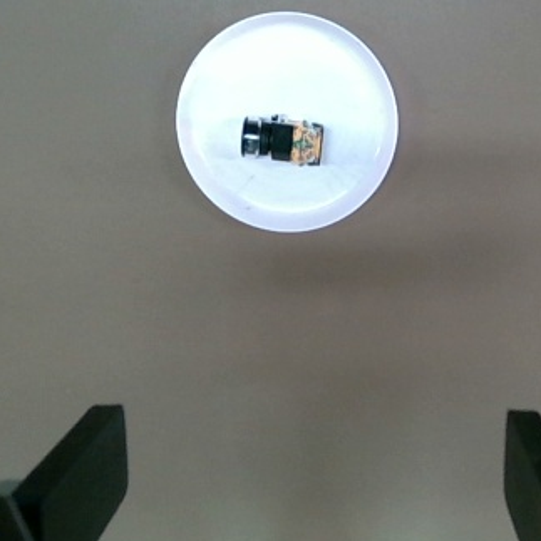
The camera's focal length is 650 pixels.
fingertip advance needed to reach the white plate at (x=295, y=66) - 39.9 cm
the white plate lateral offset from jaws - 4.3 cm left
up/down move to align with the white plate (tool frame) - 11.9 cm up
